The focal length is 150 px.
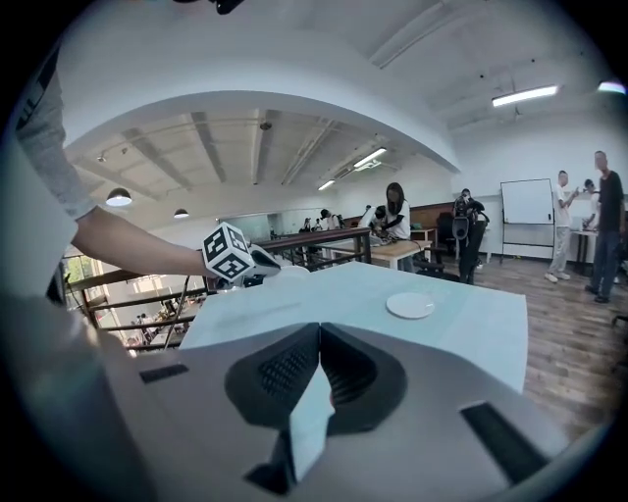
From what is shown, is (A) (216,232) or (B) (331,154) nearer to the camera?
(A) (216,232)

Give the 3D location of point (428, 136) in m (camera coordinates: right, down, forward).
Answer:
(1.734, -1.806, 1.691)

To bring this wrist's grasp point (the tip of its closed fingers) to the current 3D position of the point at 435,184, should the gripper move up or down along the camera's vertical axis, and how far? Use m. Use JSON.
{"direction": "up", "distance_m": 1.816}

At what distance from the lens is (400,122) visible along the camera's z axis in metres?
1.37

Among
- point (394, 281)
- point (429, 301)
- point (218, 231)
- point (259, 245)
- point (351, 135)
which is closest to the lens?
point (218, 231)

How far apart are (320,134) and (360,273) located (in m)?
3.56

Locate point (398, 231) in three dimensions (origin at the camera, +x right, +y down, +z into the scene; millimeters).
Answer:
(1064, -239, 1841)

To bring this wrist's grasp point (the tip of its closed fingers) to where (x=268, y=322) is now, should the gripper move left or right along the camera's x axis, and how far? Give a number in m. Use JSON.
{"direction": "left", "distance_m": 0.155}

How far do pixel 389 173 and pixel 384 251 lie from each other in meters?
4.34

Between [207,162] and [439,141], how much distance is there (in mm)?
5618

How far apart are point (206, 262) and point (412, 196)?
504.6cm

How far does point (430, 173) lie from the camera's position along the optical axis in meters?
3.25

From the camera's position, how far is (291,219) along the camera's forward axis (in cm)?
587.3

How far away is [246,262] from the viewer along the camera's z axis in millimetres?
264

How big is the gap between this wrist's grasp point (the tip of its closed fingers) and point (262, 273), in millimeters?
277

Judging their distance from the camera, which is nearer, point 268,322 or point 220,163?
point 268,322

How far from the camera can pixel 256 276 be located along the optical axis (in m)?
0.34

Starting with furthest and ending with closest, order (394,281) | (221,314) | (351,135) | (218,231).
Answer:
(351,135), (394,281), (221,314), (218,231)

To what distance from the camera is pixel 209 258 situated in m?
0.23

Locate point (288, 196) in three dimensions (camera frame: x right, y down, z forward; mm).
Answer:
(-1271, -2210, 5880)

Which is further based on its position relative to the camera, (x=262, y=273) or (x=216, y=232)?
(x=262, y=273)

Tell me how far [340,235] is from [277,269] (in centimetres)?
82.8

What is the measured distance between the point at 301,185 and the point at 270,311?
20.150ft

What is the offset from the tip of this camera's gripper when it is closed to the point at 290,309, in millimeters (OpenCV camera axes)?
(-95, 160, 394)

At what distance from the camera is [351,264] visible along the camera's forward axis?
1034 mm

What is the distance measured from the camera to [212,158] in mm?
3356

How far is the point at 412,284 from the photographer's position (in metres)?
0.57
